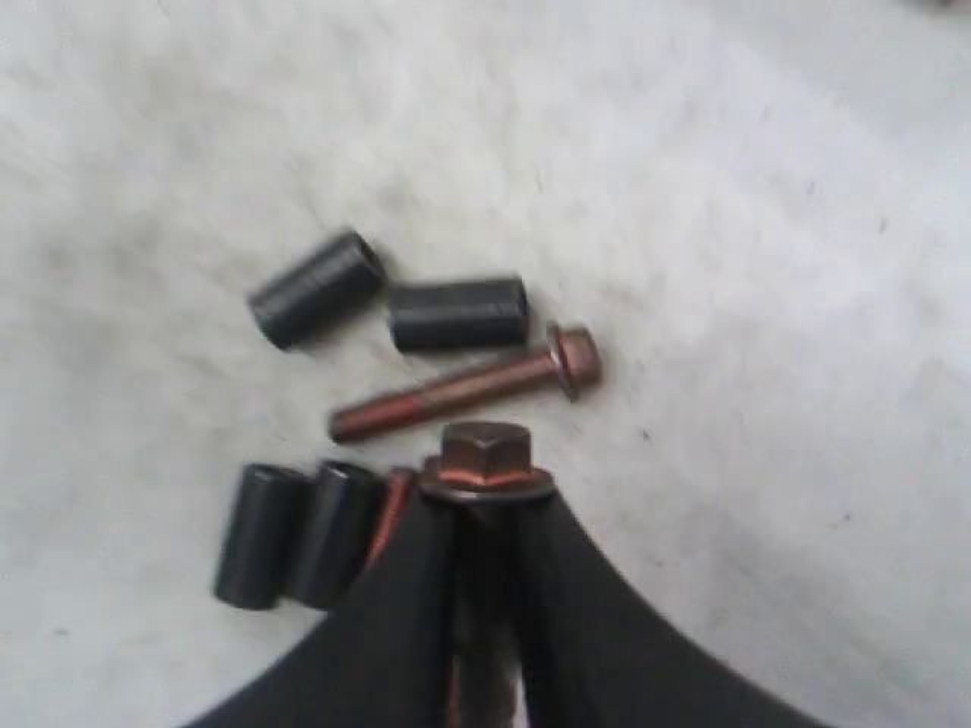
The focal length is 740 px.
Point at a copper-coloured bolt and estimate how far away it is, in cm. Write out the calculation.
Location: (402, 478)
Edges: (365, 562), (407, 468)
Apparent span = √((407 − 365)² + (562 − 468)²) = 103 px
Real span ≈ 2.6 cm
Depth = focal length × real span / apparent span = 740 × 2.6 / 103 = 18.7 cm
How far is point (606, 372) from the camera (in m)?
0.190
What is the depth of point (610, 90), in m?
0.194
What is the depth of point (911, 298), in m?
0.178
